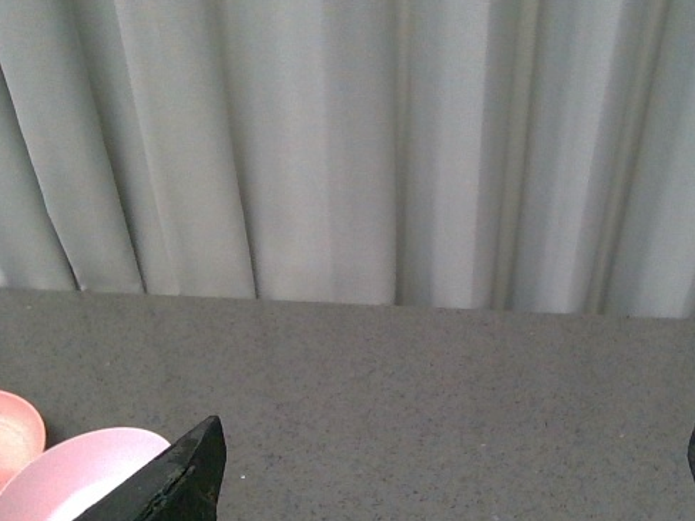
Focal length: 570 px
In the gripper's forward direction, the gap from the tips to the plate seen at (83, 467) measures 23.3 centimeters.
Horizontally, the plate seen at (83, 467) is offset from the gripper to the left.
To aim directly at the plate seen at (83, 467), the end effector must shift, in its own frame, down.
